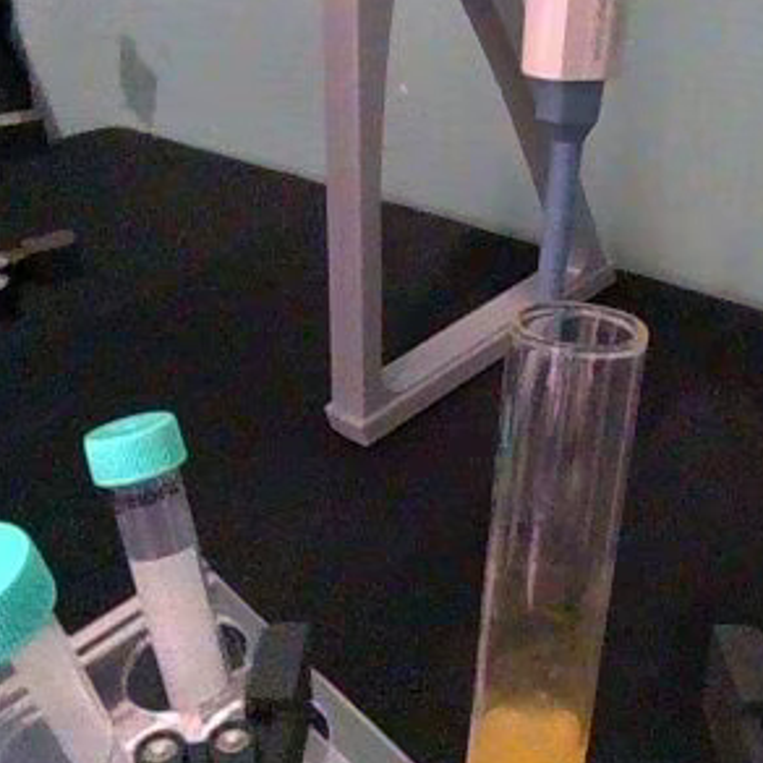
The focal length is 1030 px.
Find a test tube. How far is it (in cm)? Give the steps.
Location: (137, 455)
Opposite edges: (124, 420), (218, 700)
Span in the image = sqrt((218 - 124)^2 + (700 - 420)^2) = 295 px
Actual span: about 7.1 cm
Distance = focal length * actual span / span in the image = 1030 * 7.1 / 295 = 24.8 cm
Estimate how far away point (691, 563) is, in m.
0.342
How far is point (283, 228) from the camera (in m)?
0.639
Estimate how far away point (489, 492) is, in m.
0.392
